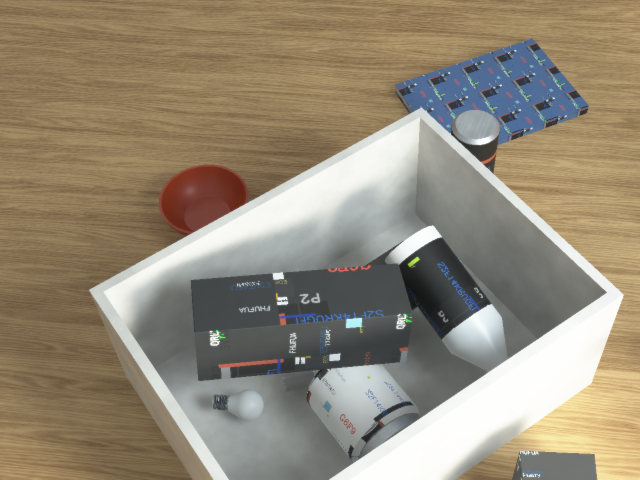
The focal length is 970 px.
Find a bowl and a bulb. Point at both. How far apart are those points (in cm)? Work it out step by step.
Bowl: at (201, 197), depth ~ 119.8 cm
Bulb: at (240, 404), depth ~ 99.2 cm
Offset across the image ~ 23.1 cm
Depth offset = 119.8 - 99.2 = 20.6 cm
Distance = sqrt(offset across the image**2 + depth offset**2) = sqrt(23.1**2 + 20.6**2) = 31.0 cm
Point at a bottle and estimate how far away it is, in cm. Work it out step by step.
Pixel: (450, 299)
Opposite edges: (427, 320), (476, 284)
Size in pixels = sqrt((476 - 427)**2 + (320 - 284)**2) = 61 px
Physical size ~ 6.1 cm
Distance = focal length * physical size / size in pixels = 970 * 6.1 / 61 = 97.0 cm
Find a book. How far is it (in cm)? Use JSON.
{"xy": [498, 90], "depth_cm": 127.0}
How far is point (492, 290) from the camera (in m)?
1.09
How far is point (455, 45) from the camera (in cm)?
134.6
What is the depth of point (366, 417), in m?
0.92
